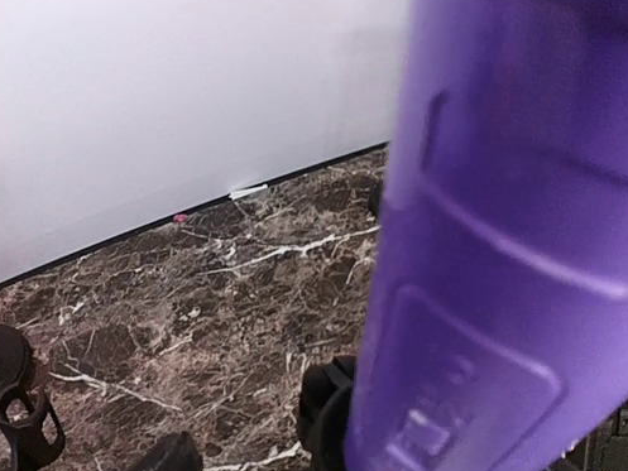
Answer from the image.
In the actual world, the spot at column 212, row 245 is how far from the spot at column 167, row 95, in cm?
about 21.1 cm

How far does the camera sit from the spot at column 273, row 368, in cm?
about 45.6 cm

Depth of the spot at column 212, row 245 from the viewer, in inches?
about 23.0 in

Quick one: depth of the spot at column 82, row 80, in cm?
about 44.7 cm

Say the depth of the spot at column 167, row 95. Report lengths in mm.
about 527 mm

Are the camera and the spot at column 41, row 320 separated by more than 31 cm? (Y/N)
Y

